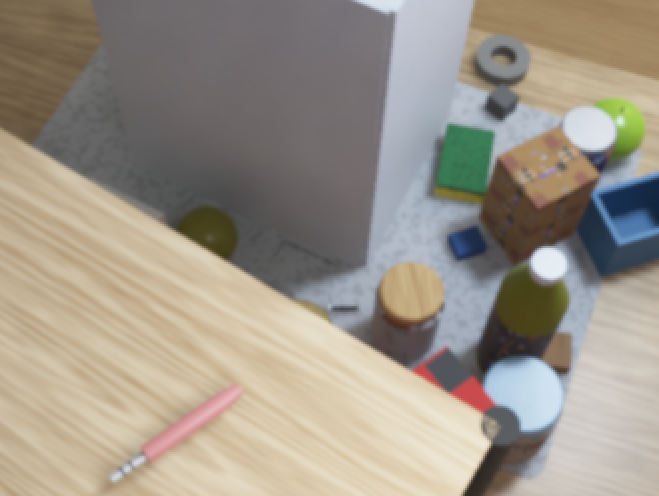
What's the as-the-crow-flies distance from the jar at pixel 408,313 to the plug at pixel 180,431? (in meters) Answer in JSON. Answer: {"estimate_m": 0.617}
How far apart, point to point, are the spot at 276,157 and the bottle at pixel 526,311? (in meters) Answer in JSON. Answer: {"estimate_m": 0.285}
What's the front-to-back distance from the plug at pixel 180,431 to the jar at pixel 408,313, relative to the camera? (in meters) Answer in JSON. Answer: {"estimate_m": 0.604}
